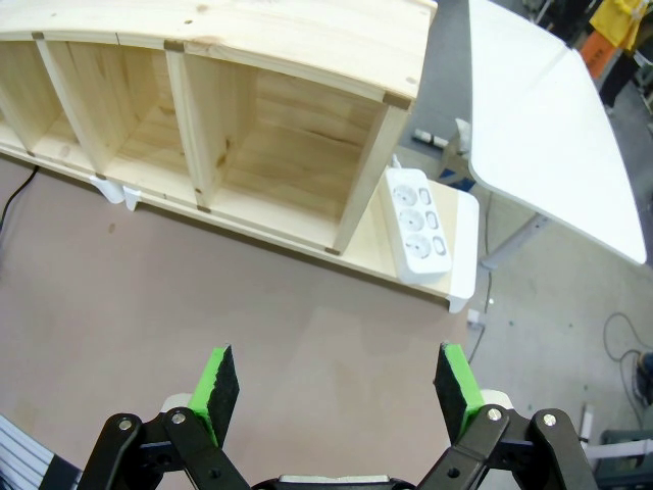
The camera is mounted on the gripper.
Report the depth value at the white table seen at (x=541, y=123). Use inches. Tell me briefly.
Looks like 34.9 inches.

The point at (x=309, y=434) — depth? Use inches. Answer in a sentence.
The depth is 17.7 inches.

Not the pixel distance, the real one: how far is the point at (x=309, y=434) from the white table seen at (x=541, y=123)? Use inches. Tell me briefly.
Just about 38.5 inches.

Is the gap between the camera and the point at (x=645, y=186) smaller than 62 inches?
No.

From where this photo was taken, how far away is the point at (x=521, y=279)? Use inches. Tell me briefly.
69.5 inches from the camera.

